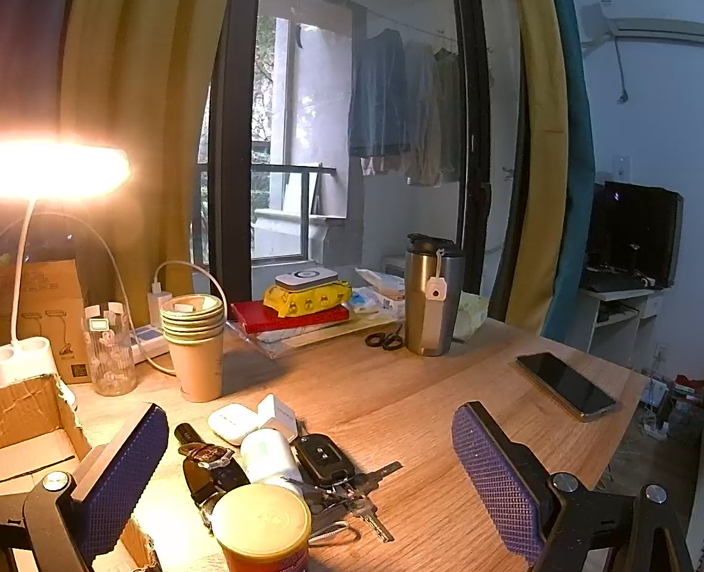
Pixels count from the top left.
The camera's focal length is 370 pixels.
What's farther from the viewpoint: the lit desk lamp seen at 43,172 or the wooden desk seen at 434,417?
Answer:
Of the lit desk lamp seen at 43,172 and the wooden desk seen at 434,417, the more distant from the viewpoint is the wooden desk.
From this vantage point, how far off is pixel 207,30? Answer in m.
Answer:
Pixel 207,30 is at a depth of 0.445 meters.
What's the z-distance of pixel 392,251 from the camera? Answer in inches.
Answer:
The z-distance from the camera to pixel 392,251 is 100.2 inches.
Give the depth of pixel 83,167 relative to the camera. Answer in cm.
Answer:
The estimated depth of pixel 83,167 from the camera is 24.0 centimeters.
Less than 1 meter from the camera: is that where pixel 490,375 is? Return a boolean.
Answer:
True
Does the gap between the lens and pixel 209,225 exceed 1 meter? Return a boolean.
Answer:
False
